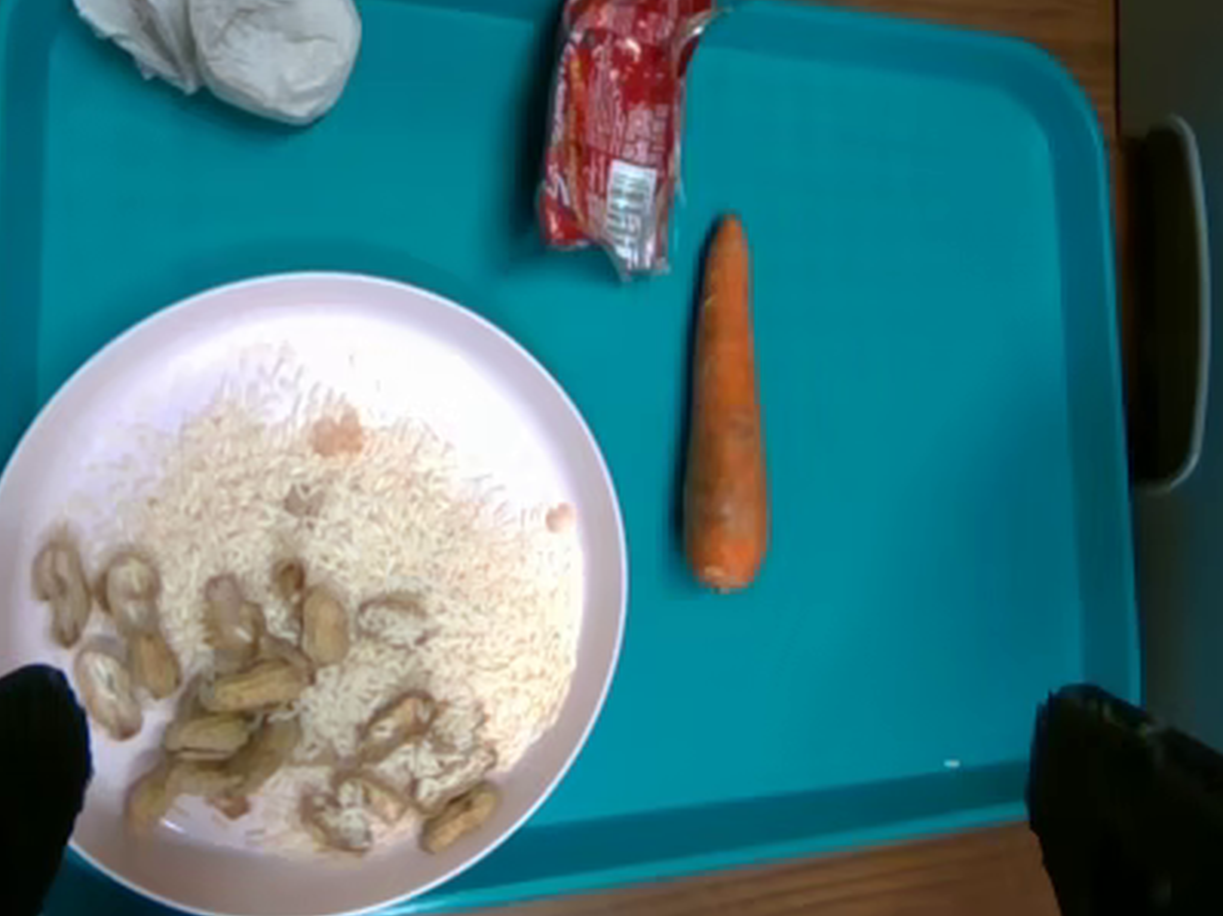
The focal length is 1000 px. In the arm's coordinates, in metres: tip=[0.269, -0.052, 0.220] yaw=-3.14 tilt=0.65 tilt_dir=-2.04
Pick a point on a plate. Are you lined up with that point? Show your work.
Plate: at (286, 552)
Going straight down, the gripper lands at: (316, 560)
Gap right in the image ≈ -0.009 m
Gap up in the image ≈ 0.002 m
Image right, in the arm's axes = (cos(yaw), sin(yaw)) = (cos(-3.14), sin(-3.14)) = (-1.000, -0.002)
Image up, in the arm's axes = (-sin(yaw), cos(yaw)) = (0.002, -1.000)
Move = gap right × image right + gap up × image up = -0.009 × (-1.000, -0.002) + 0.002 × (0.002, -1.000) = (0.009, -0.002) m
Goal = tip + move = (0.269, -0.052) + (0.009, -0.002) = (0.278, -0.054) m
Distance to move = √(0.009² + (-0.002)²) = 0.009 m
Lined up (within 0.02 m)? 0.009 < 0.02, so yes
